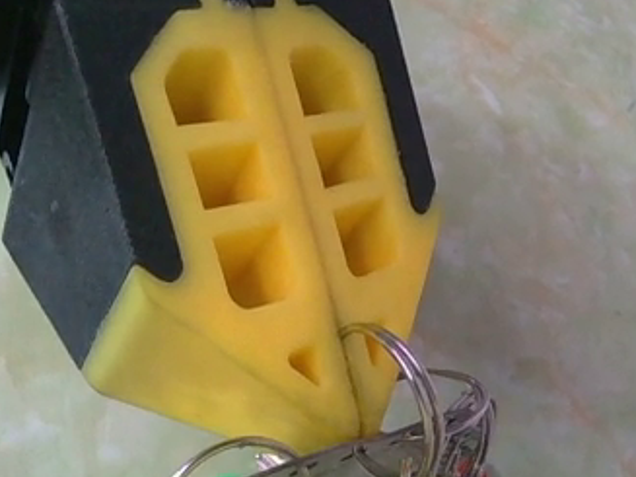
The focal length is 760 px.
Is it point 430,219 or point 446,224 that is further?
point 446,224

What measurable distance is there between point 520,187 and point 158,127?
296mm

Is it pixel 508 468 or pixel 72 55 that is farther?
pixel 508 468

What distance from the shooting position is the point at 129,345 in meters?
0.098

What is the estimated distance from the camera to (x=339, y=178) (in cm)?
11.8

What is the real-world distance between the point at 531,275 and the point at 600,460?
0.085 metres

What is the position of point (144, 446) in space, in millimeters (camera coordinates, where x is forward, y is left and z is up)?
(275, 61, -73)

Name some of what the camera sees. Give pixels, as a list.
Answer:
- keyring (267, 474)

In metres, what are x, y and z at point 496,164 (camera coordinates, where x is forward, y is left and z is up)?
(0.370, -0.089, 0.037)

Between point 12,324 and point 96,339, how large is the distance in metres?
0.204

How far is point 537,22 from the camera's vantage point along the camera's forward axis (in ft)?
1.420

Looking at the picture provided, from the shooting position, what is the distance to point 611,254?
354mm

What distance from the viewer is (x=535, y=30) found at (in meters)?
0.430

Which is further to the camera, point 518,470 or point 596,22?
point 596,22

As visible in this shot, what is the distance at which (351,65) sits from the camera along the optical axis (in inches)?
4.53

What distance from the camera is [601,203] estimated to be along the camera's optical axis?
0.369 metres

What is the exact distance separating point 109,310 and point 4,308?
0.706ft

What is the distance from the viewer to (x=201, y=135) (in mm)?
98
